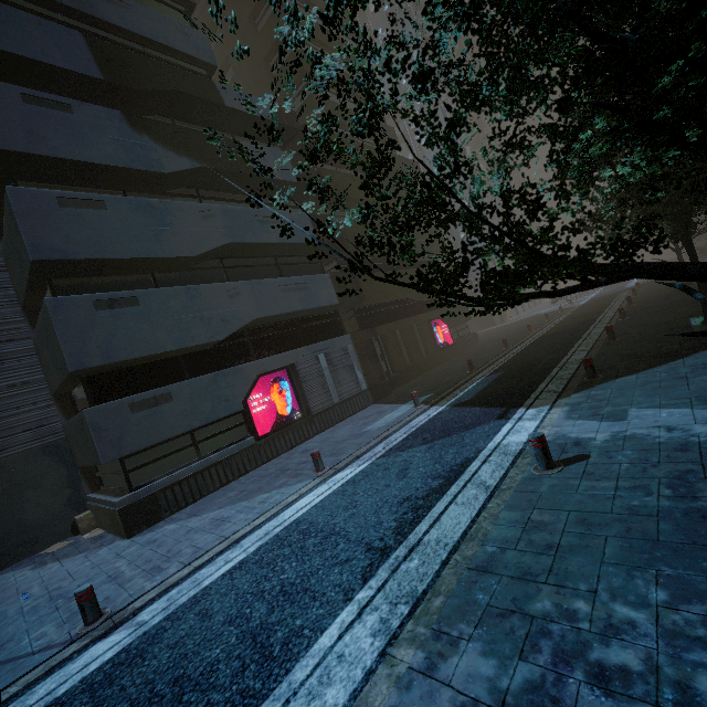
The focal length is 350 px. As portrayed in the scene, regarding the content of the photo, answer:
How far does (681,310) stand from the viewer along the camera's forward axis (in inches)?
545

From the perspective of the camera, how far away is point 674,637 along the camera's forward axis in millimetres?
2529

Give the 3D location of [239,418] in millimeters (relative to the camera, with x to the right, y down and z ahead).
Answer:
(-3962, 2239, 12250)

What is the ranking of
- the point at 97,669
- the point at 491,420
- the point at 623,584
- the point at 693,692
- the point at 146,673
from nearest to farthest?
1. the point at 693,692
2. the point at 623,584
3. the point at 146,673
4. the point at 97,669
5. the point at 491,420

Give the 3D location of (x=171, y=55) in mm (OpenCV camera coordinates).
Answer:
(-7655, -12541, 14891)

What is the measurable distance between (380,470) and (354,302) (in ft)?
37.0

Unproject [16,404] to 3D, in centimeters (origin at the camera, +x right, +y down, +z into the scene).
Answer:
(-1057, 161, 1107)

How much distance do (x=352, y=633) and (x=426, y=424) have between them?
7.07 metres

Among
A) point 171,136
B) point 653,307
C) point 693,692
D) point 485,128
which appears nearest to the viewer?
point 693,692

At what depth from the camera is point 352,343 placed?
1670 cm

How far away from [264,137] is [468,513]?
741 inches

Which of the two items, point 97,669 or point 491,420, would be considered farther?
point 491,420

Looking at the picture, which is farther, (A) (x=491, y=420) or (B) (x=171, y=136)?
(B) (x=171, y=136)

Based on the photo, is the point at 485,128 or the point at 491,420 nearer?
the point at 491,420

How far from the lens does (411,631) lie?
3.38 metres

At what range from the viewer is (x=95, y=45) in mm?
11422

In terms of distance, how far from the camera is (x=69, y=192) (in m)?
9.92

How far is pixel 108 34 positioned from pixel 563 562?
2046 cm

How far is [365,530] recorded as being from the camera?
18.2 feet

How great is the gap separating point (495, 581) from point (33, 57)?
53.9 feet

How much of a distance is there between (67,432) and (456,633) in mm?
12961

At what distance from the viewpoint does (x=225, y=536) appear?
708 cm

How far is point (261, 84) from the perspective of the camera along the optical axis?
24219mm
